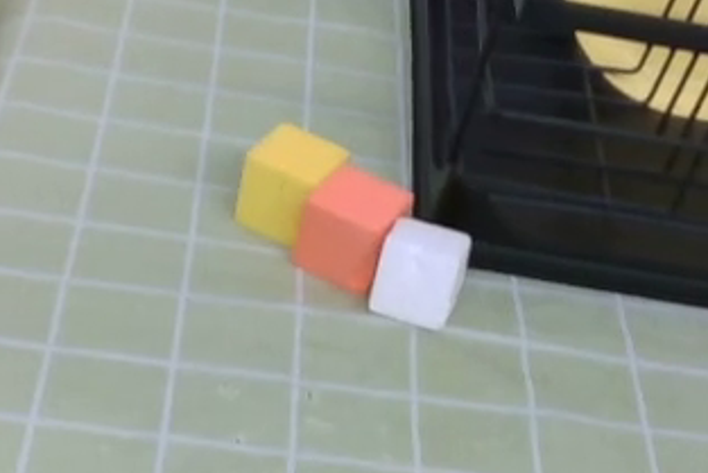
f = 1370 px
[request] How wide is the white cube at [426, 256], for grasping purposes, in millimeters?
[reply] 33
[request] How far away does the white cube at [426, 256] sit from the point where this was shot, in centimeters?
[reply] 54.8
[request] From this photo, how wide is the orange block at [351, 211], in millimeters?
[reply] 36
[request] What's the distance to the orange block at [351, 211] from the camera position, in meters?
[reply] 0.557
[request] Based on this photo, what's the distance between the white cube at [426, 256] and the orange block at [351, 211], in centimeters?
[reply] 3.7
